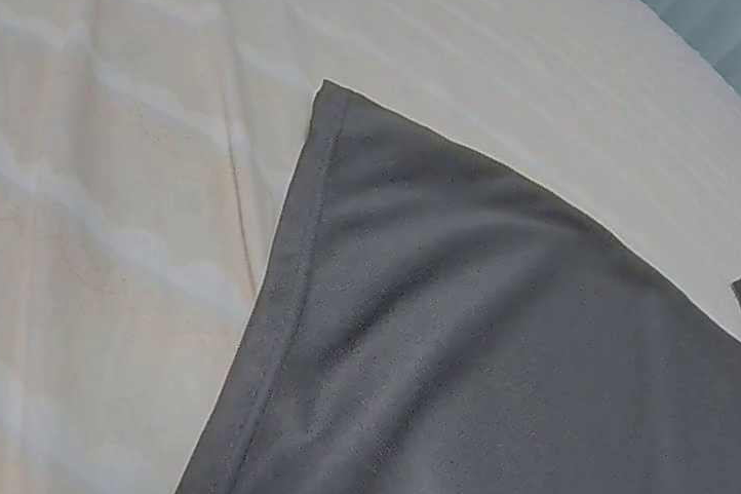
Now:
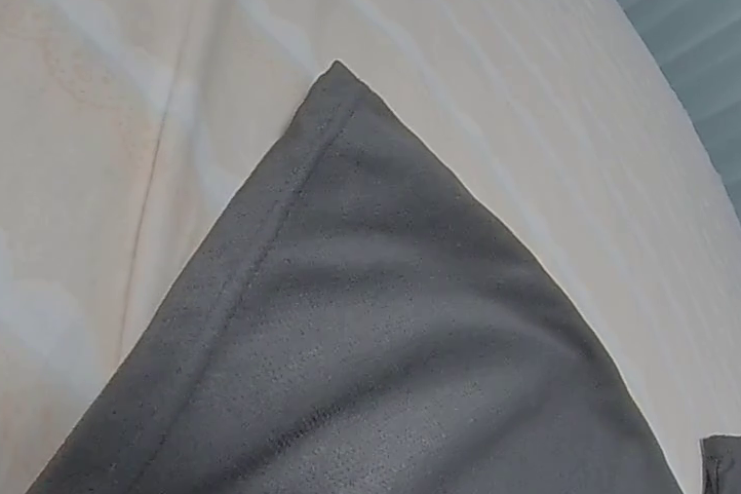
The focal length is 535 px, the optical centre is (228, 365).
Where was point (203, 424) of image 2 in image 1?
[317, 318]
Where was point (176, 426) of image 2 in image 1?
[301, 322]
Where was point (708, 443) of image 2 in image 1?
[739, 284]
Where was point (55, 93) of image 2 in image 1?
[161, 153]
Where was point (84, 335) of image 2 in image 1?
[230, 285]
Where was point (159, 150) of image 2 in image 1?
[235, 171]
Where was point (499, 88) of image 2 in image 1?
[453, 54]
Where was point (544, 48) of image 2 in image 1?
[484, 5]
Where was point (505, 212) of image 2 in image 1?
[484, 145]
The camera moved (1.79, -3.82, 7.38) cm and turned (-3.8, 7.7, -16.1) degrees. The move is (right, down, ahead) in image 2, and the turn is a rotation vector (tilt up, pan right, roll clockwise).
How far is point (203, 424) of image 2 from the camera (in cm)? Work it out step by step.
In image 1: (317, 318)
Lens distortion: small
Corrected for the turn = (317, 318) rotated by (3.8, -7.7, 16.1) degrees = (260, 300)
Shift in y = 300 − 424 = -124 px
Pixels from centre = 300 − 365 = -65 px
Depth = (focal length × move down − pixels from centre × move ahead) / shift = (535 × (-3.82) − (-65) × 7.38) / (-124) = (-2043.7 − (-479.7)) / (-124) = -1564 / (-124) = 12.6 cm
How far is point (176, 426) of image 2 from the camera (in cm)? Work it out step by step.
In image 1: (301, 322)
Lens distortion: small
Corrected for the turn = (301, 322) rotated by (3.8, -7.7, 16.1) degrees = (244, 299)
Shift in y = 299 − 426 = -127 px
Pixels from centre = 299 − 365 = -66 px
Depth = (focal length × move down − pixels from centre × move ahead) / shift = (535 × (-3.82) − (-66) × 7.38) / (-127) = (-2043.7 − (-487.08)) / (-127) = -1556.62 / (-127) = 12.3 cm
